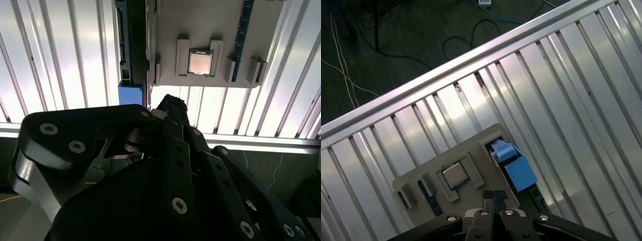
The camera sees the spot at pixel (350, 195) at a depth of 33.2 cm.
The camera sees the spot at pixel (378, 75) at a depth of 117.9 cm.
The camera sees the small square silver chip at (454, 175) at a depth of 31.7 cm.
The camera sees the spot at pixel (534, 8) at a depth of 120.8 cm.
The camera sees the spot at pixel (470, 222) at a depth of 10.9 cm.
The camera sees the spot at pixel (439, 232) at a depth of 9.9 cm.
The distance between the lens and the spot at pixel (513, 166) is 17.8 cm.
